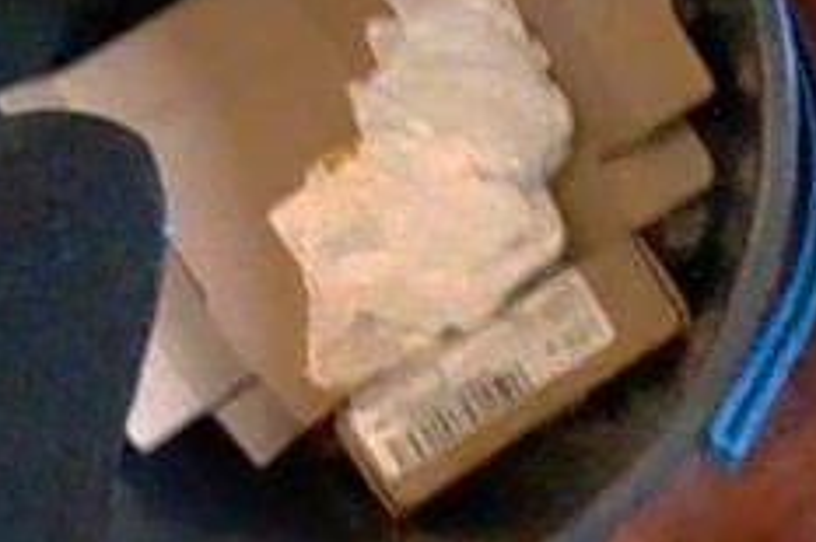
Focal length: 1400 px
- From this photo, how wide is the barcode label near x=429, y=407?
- about 3.0 centimetres
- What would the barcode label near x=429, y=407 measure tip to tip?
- about 9.4 centimetres
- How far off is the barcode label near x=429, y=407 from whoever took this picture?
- about 48.6 centimetres
